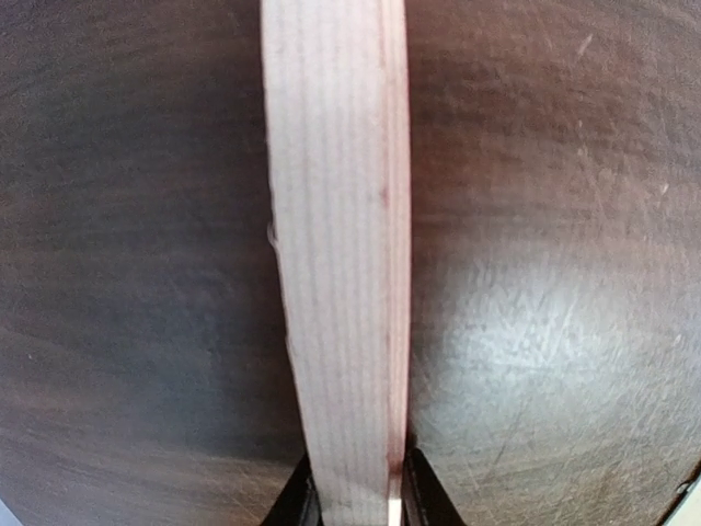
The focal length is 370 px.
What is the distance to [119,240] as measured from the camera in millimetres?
71

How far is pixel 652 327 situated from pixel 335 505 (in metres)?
0.10

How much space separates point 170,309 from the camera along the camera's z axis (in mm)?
77

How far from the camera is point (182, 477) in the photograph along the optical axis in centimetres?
10.0

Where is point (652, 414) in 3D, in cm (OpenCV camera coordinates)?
(10.2, 4.9, 9.4)

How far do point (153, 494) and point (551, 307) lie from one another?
0.471 ft

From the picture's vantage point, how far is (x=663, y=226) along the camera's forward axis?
0.231ft

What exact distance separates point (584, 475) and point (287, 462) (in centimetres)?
10.4

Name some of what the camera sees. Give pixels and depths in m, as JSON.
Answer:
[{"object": "pale wood bar", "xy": [340, 274], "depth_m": 0.053}]

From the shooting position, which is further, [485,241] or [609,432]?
[609,432]

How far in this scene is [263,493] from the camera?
0.10 metres

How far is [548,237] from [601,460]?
0.09 m

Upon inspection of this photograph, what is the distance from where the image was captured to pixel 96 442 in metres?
0.10

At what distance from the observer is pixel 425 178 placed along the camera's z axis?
0.222ft

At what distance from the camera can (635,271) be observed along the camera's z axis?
0.245 ft

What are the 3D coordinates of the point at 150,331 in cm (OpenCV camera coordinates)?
(-5.1, 1.4, 7.9)

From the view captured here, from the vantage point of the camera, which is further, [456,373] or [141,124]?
[456,373]
